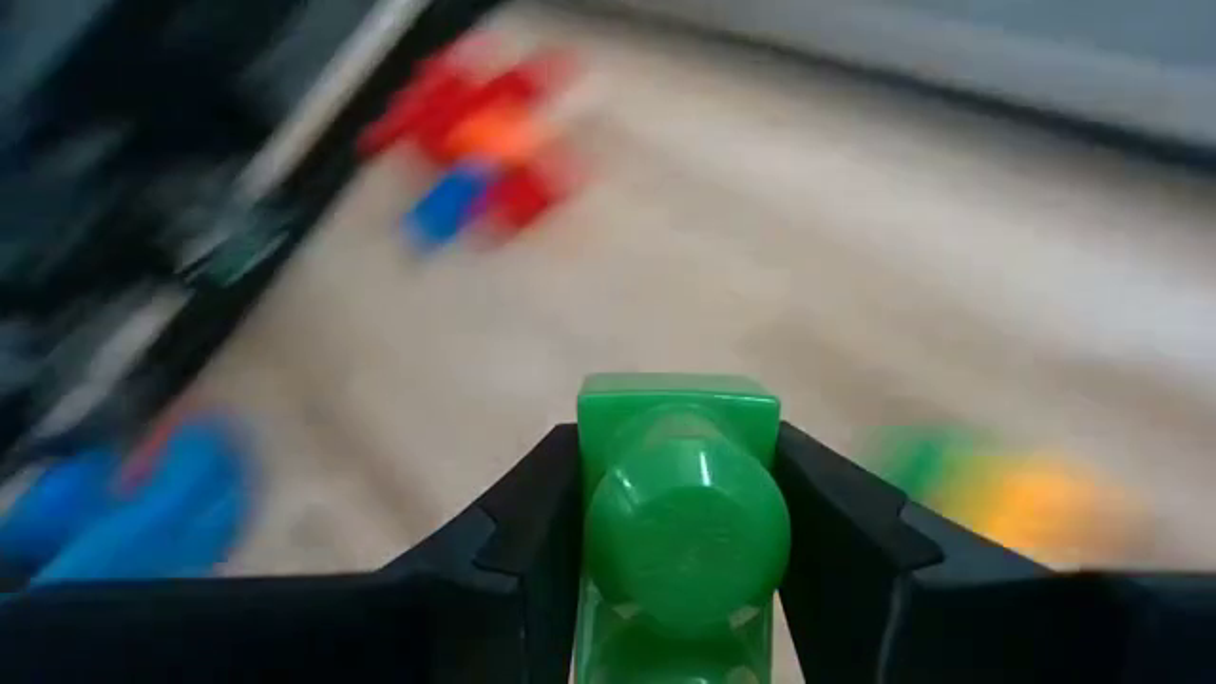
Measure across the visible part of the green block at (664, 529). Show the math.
Physical span ≈ 2.6 cm
Endpoints: (584, 528), (789, 531)
Span in the image = √((789 − 584)² + (531 − 528)²) = 205 px
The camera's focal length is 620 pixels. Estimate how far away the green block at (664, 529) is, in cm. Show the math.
Distance from the camera = focal length × physical span / span in the image = 620 × 2.6 / 205 = 7.9 cm
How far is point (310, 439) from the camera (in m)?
0.43
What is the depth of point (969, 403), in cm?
24.7
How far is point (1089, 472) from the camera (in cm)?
22.0
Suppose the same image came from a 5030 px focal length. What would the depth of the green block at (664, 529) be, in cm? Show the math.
Distance from the camera = focal length × physical span / span in the image = 5030 × 2.6 / 205 = 63.8 cm
